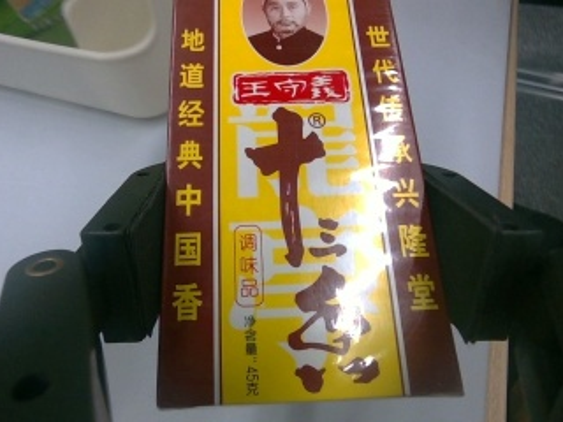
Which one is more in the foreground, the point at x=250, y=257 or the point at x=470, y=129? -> the point at x=250, y=257
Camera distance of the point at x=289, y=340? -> approx. 6.9 cm
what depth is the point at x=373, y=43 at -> approx. 9.0 cm
